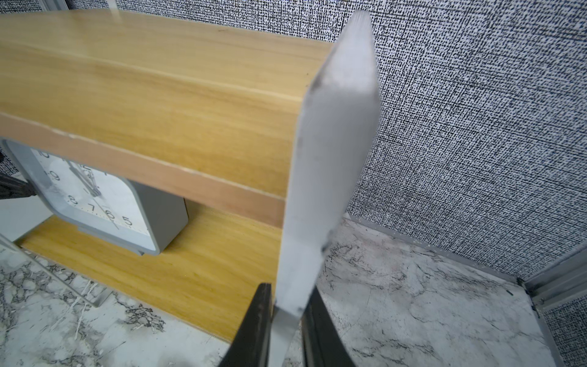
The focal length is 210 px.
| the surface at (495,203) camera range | 37.3 cm |
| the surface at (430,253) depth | 42.8 cm |
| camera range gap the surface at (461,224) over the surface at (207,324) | 24.0 cm |
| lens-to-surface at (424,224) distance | 45.1 cm |
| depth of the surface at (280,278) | 6.8 cm |
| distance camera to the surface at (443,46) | 29.3 cm |
